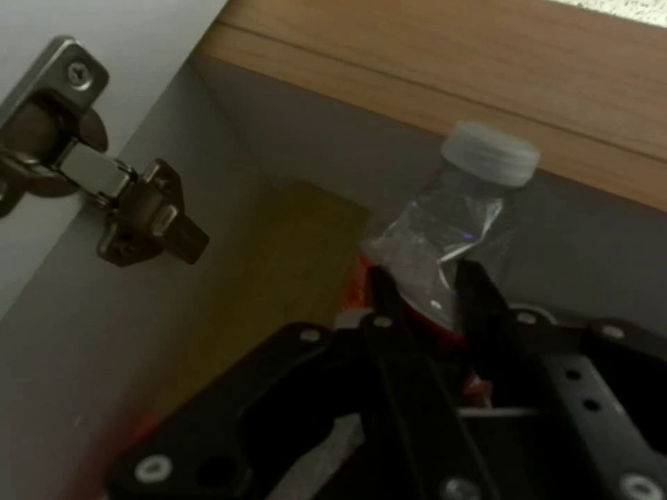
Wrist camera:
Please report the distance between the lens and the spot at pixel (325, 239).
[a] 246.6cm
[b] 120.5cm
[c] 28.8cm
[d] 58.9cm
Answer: [c]
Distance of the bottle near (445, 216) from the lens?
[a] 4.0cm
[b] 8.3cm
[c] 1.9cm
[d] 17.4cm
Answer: [d]
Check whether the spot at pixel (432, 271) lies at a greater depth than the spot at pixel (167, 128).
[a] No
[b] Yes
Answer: [a]
